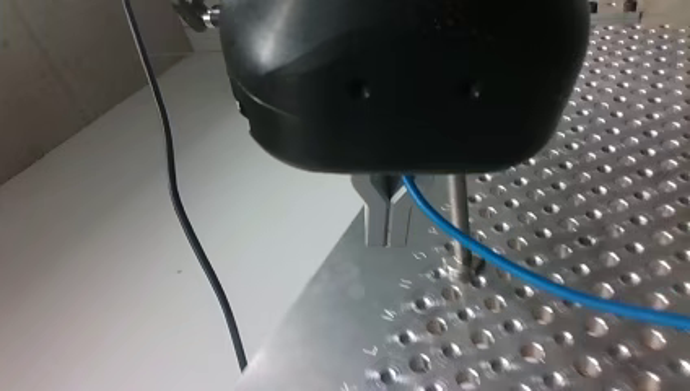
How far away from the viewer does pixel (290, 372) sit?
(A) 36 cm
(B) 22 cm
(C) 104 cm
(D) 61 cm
(B) 22 cm

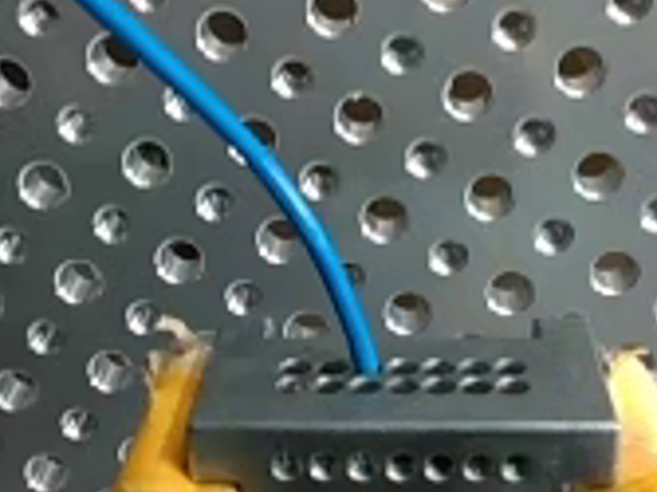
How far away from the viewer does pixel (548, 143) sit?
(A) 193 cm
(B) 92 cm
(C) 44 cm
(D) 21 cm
(D) 21 cm

